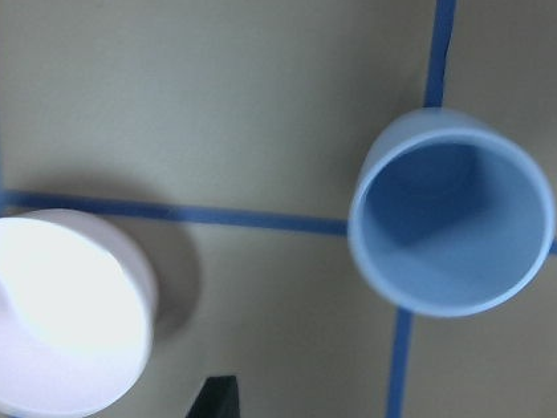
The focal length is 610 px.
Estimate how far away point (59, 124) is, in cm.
33.6
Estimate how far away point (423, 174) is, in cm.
33.7
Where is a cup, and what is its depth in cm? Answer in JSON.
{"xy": [452, 216], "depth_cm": 32.4}
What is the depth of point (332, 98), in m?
0.331
